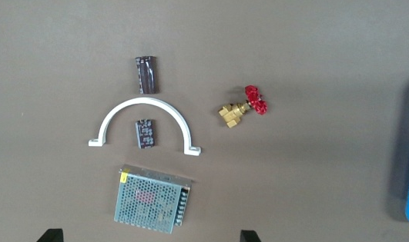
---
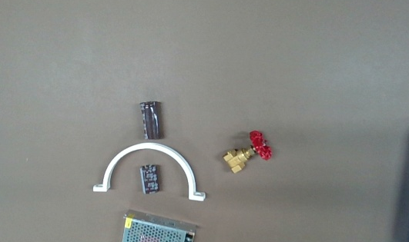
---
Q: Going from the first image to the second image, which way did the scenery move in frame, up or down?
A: Down.
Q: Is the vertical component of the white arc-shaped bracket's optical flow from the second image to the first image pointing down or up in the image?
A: Up.
